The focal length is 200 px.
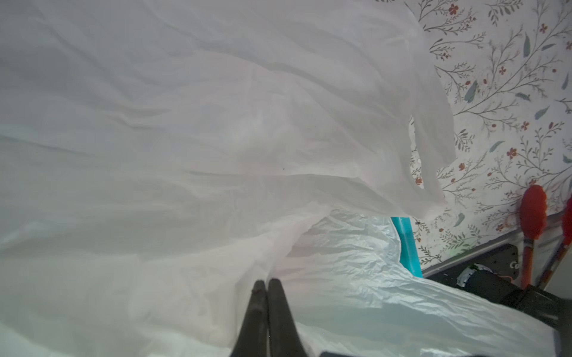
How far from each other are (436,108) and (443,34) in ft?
0.31

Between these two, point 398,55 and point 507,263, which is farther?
point 507,263

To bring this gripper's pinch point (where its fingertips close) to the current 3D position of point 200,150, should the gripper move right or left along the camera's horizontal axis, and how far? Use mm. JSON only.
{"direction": "left", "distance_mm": 83}

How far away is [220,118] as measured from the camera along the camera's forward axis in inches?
9.05

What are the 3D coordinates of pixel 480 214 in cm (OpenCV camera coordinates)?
(37.8, 6.4, 36.0)

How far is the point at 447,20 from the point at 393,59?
10.0cm

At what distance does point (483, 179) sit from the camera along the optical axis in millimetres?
340

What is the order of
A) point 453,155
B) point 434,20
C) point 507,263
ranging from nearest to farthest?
1. point 434,20
2. point 453,155
3. point 507,263

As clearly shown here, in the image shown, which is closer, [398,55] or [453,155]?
[398,55]

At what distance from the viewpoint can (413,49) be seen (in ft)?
0.89

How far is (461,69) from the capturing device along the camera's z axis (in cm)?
29.4

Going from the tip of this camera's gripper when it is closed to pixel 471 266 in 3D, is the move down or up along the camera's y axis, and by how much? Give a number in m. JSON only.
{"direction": "down", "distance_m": 0.115}

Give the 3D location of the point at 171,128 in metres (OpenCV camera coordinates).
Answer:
(-0.115, -0.052, 0.227)

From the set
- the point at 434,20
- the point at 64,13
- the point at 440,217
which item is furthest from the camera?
the point at 440,217

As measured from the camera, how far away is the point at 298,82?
0.24 m

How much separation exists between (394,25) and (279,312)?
337mm

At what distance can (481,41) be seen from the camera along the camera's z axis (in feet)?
0.95

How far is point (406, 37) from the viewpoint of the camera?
267 millimetres

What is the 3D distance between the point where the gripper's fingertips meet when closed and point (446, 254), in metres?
0.45

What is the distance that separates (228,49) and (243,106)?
6.5 centimetres

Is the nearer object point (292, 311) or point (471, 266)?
point (292, 311)

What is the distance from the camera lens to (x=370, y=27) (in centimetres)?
25.4

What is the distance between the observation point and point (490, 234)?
0.37m

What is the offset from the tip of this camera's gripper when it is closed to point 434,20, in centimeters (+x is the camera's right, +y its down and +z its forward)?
(22.5, -25.4, 18.0)

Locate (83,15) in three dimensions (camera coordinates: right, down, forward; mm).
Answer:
(-213, -173, 224)

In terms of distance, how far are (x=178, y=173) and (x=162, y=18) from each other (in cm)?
17.0

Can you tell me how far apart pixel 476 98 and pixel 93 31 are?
20.62 inches
